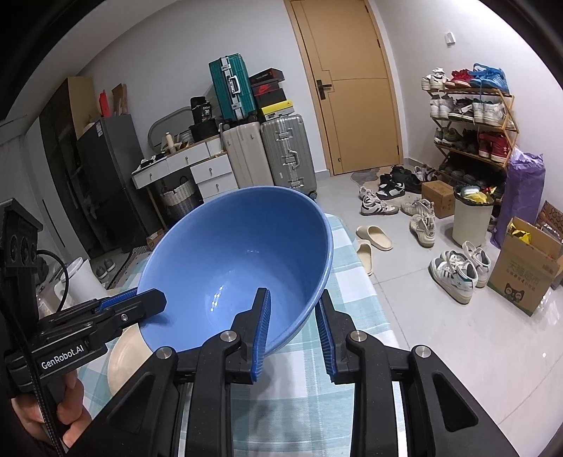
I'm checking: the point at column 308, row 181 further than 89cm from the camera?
yes
